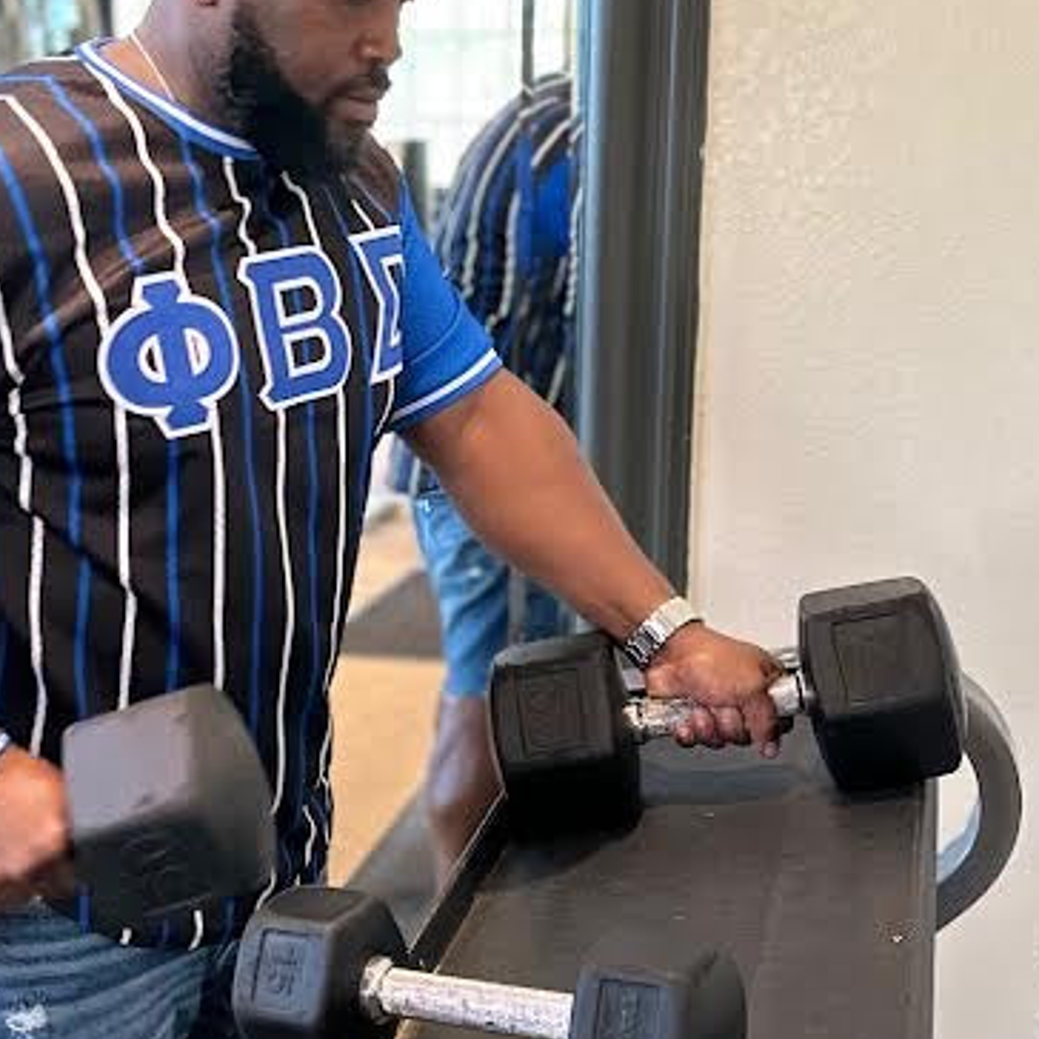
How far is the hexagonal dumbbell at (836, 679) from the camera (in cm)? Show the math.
Edges: (493, 757), (961, 673)
Physical size ≈ 33.7 cm
Size in the image = sqrt((961 - 493)^2 + (757 - 673)^2) = 475 px
Focal length ≈ 2070 px
Depth = focal length * physical size / size in the image = 2070 * 33.7 / 475 = 146.9 cm
